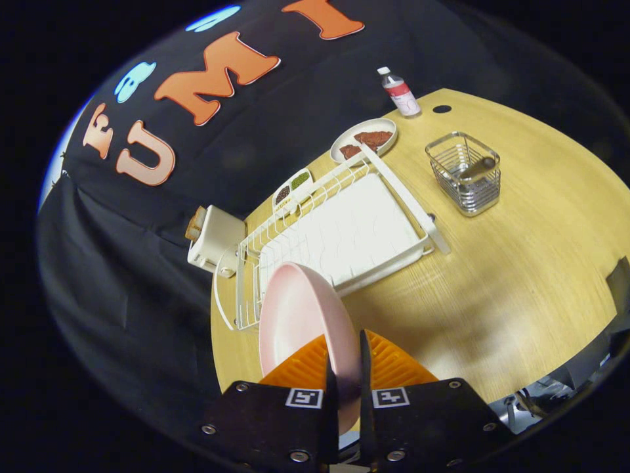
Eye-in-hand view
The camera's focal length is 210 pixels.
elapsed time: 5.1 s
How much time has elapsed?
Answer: 5.1 seconds have elapsed.
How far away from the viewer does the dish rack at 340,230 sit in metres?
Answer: 0.397 m
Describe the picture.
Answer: A gripper with orange fingers holds a pink bowl over a wooden table with a white dish rack, a toaster, a wire basket, a bottle and plates of food, in front of a dark curtain with letters on it.
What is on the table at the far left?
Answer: It is a white toaster with bread in it.
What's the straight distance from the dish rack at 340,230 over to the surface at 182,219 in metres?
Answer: 0.810 m
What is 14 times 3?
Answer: 42
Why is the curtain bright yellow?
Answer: It isn't; the curtain is dark.
